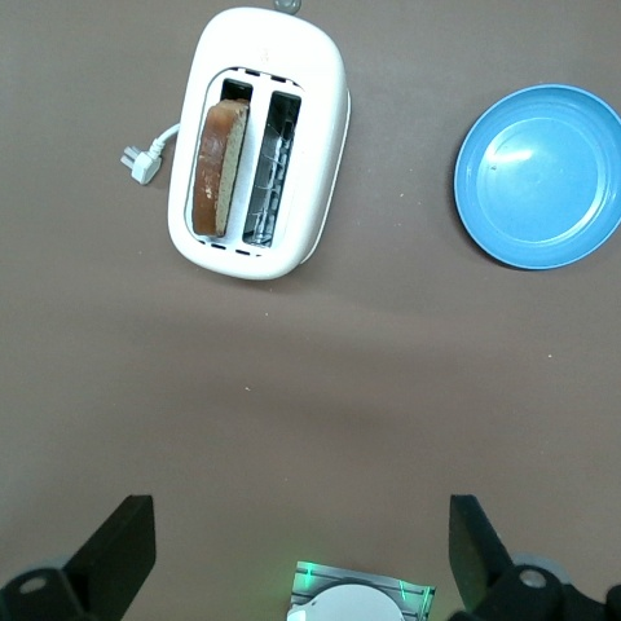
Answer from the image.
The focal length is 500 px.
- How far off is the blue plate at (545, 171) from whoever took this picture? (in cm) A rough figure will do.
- roughly 56 cm
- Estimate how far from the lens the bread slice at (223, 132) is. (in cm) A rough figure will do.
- roughly 36 cm
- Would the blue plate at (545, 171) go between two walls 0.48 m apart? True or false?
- true
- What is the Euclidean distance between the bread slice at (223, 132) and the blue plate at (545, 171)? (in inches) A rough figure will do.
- roughly 15 in
